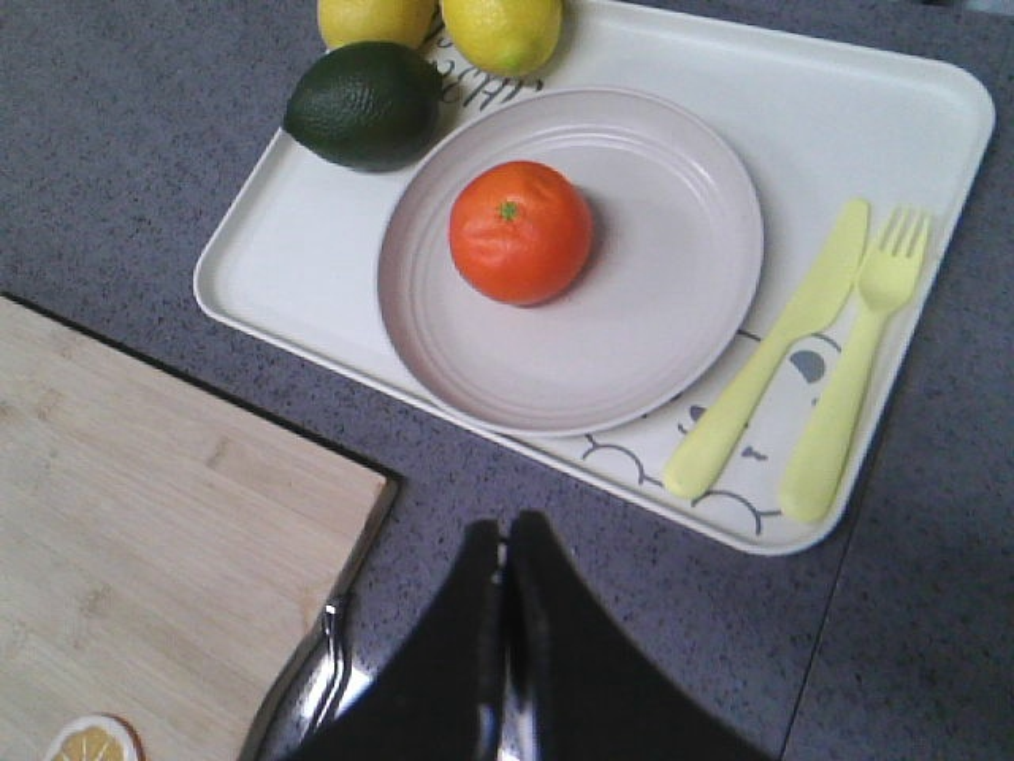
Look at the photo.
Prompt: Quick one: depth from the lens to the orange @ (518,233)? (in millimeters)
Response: 366 mm

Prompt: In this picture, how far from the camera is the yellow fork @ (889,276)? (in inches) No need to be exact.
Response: 14 in

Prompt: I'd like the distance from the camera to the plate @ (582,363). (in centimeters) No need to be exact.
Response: 40 cm

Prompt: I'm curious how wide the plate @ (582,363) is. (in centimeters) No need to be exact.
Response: 20 cm

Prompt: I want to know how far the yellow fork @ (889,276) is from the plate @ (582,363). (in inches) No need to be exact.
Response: 6 in

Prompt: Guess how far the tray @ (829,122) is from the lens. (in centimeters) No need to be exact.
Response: 41 cm

